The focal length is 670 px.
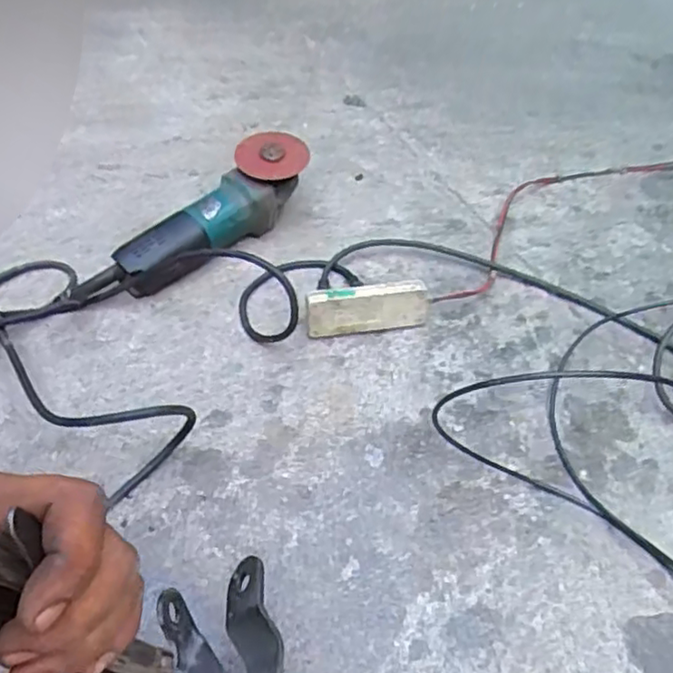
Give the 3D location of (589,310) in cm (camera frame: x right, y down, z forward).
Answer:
(30.1, -3.1, 79.7)

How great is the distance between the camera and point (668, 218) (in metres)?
0.974

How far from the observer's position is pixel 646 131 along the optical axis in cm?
108.8

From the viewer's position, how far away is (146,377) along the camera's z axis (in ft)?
2.244

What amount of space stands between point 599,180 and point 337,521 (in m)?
0.699

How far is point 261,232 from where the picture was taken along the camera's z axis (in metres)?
0.820

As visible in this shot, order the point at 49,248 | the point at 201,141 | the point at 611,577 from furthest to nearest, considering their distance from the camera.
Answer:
the point at 201,141 → the point at 49,248 → the point at 611,577

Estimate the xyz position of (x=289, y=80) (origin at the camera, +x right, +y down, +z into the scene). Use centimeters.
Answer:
(-7.5, -41.1, 107.2)

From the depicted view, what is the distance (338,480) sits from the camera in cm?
62.9

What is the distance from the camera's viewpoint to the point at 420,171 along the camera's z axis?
0.964 metres

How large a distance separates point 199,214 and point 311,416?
280mm

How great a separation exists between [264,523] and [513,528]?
0.226m

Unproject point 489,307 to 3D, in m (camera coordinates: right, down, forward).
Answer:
(0.182, -0.035, 0.796)

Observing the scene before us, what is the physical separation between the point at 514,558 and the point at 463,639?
89mm

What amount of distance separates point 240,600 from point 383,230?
1.726 ft

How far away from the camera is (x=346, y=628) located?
0.540m

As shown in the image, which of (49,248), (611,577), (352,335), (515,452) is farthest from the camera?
(49,248)

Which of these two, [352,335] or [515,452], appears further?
[352,335]

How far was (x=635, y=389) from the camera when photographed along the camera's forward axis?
0.734 metres

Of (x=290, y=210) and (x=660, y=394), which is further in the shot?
(x=290, y=210)

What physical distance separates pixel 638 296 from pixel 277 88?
24.57 inches

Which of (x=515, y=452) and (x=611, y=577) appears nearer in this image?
(x=611, y=577)

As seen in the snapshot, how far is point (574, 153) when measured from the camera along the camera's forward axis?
1.058 m
